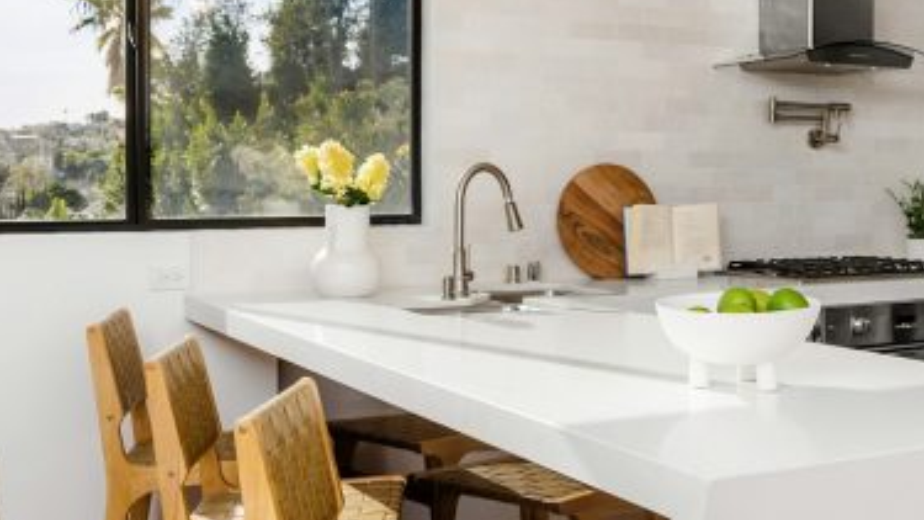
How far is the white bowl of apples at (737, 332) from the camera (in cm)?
224.6
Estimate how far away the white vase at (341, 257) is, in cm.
386.1
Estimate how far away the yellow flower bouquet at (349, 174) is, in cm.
384.4
